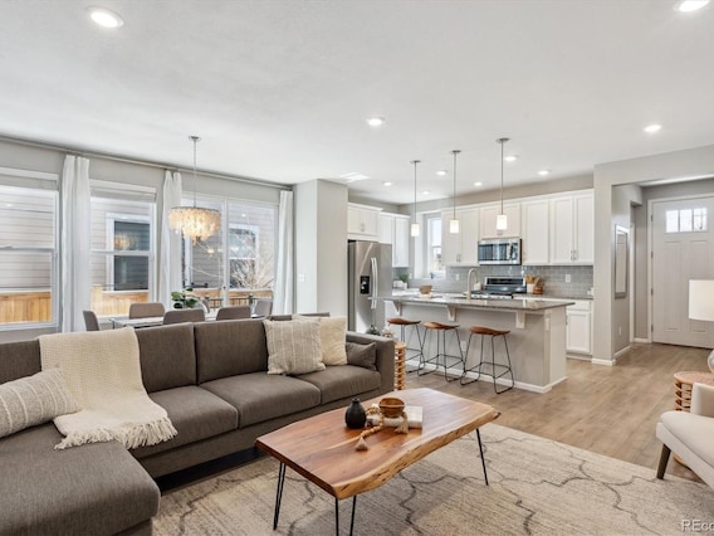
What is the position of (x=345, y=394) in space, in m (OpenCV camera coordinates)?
(-0.09, 0.97, 3.14)

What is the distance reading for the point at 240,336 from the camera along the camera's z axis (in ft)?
10.6

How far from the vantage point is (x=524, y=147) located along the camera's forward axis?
4.70 meters

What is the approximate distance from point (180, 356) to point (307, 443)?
140cm

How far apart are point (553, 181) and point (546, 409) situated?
409 cm

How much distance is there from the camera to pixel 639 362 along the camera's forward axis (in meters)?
5.50

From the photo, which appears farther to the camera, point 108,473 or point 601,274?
point 601,274

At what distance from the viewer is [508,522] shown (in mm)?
2042

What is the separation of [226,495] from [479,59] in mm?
3107

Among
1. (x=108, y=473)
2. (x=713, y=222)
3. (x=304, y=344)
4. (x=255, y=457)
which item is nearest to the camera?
(x=108, y=473)

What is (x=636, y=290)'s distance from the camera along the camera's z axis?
6859 millimetres

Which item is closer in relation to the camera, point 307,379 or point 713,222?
point 307,379

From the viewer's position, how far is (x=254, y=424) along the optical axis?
2.65m

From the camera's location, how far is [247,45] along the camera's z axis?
8.47ft

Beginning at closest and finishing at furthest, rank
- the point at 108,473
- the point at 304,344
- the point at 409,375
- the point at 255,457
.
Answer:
1. the point at 108,473
2. the point at 255,457
3. the point at 304,344
4. the point at 409,375

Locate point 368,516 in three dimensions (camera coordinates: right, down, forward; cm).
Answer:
(6, 128, 211)

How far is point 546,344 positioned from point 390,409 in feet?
9.16

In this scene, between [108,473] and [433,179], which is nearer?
[108,473]

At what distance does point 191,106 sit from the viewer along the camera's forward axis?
3.52 meters

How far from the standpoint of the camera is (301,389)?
2881 mm

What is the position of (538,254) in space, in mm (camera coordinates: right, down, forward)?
(2889, -209, 6497)

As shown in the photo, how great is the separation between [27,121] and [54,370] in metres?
2.84

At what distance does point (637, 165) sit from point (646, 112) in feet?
5.80
